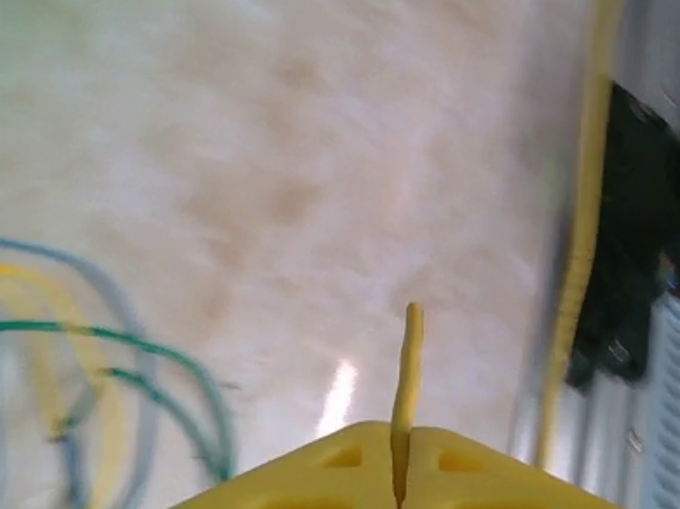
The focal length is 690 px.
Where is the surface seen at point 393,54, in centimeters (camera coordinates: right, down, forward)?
(3.0, -11.1, 37.4)

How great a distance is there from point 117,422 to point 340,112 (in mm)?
178

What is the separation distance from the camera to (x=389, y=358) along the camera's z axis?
0.322 metres

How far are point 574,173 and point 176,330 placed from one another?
263 millimetres

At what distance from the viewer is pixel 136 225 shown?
28.5 centimetres

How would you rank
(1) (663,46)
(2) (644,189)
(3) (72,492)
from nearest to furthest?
(3) (72,492), (2) (644,189), (1) (663,46)

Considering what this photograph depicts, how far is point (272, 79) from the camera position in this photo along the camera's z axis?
0.333 meters

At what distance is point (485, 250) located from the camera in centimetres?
36.7

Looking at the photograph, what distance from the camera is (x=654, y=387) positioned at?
39.7cm

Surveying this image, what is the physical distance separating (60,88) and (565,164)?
286mm

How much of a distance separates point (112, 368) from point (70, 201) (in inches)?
2.64

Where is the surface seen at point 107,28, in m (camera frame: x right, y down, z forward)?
(-0.101, -0.099, 0.301)

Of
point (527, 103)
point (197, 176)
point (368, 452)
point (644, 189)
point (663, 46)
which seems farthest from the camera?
point (663, 46)

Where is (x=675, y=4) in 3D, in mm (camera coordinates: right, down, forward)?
(276, -205, 530)

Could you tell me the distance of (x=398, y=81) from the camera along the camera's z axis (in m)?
0.370

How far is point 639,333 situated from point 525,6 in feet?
0.733

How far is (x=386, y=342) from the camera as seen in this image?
1.061 feet

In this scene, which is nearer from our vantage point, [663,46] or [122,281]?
[122,281]

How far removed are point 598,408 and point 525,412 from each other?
5.3 centimetres

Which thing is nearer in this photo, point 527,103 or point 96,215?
point 96,215

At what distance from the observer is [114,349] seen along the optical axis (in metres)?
0.269

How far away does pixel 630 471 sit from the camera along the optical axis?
37.1cm

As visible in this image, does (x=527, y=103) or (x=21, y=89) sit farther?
(x=527, y=103)
